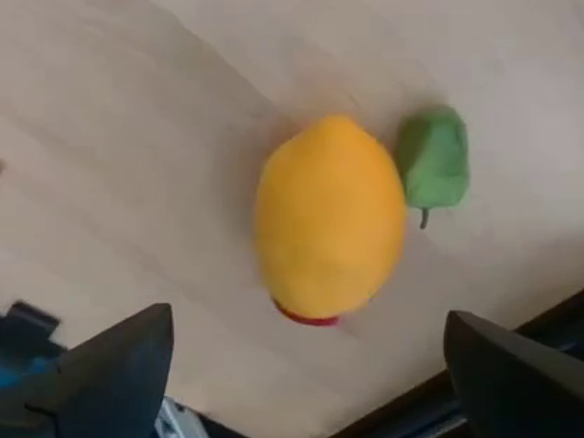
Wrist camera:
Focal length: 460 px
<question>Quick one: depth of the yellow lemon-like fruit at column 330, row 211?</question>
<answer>approx. 15 cm</answer>
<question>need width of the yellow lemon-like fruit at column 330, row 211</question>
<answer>approx. 5 cm</answer>
